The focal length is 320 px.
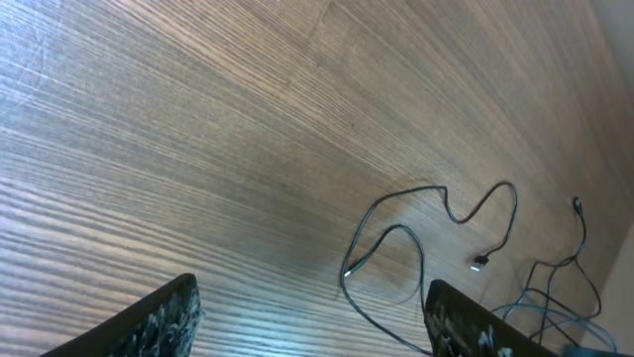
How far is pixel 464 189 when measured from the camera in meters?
0.411

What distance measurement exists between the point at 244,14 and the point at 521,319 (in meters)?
0.662

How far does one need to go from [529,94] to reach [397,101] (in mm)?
248

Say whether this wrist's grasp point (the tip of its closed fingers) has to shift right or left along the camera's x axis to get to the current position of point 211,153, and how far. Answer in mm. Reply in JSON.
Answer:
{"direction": "left", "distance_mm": 79}

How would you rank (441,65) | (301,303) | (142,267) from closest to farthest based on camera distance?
1. (142,267)
2. (301,303)
3. (441,65)

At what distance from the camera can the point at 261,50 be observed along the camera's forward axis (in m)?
0.245

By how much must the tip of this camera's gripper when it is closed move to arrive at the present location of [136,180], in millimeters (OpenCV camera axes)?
(-124, -33, 124)

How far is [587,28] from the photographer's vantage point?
1.595 ft

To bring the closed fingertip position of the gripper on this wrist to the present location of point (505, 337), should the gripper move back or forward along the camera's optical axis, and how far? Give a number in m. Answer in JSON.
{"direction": "back", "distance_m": 0.034}

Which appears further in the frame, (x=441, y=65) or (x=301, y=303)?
(x=441, y=65)

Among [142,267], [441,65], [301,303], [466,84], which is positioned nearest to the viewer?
[142,267]

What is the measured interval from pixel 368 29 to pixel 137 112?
20.4 centimetres

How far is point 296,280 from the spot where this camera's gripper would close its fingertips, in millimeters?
220

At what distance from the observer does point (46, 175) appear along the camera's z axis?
19.4 centimetres

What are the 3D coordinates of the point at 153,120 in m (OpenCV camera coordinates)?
(-0.112, -0.040, 0.217)

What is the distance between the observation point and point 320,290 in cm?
32.3

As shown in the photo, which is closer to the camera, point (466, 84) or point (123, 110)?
point (123, 110)

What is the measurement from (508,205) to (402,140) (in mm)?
250

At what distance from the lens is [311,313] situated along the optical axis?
323 mm

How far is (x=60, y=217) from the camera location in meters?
0.202

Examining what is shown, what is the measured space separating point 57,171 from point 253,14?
16.7 cm

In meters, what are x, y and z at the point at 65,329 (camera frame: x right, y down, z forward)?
(-0.172, 0.102, 0.216)

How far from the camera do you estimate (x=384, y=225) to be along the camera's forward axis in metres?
0.350

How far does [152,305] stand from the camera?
72 mm

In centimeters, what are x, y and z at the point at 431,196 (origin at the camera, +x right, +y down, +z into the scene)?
(13.5, 2.1, 38.1)

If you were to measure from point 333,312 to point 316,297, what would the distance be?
0.033 meters

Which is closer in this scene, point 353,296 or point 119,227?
point 119,227
